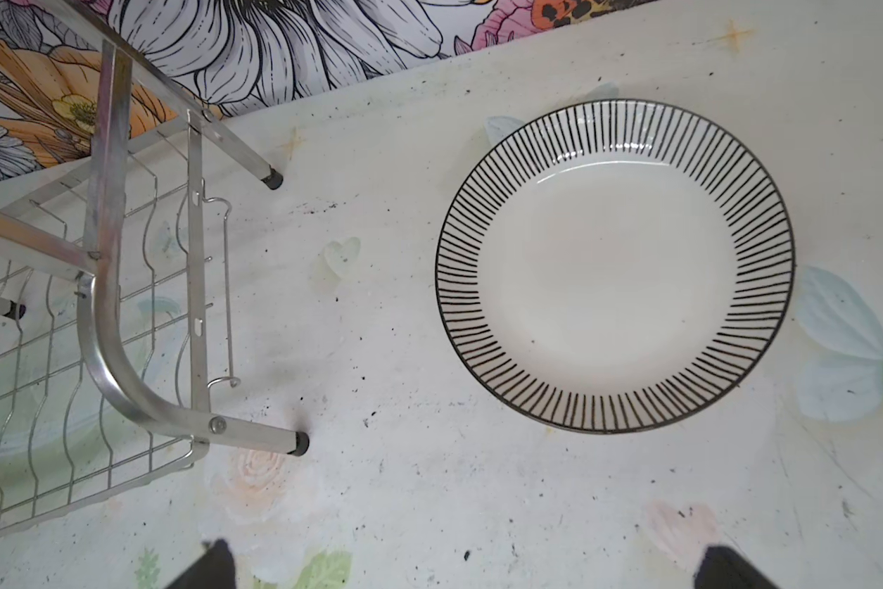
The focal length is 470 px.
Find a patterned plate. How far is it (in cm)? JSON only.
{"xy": [618, 239], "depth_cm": 31.7}
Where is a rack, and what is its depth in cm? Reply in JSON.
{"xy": [41, 260], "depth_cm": 21.6}
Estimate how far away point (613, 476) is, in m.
0.275
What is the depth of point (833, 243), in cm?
28.1
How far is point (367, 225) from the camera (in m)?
0.389
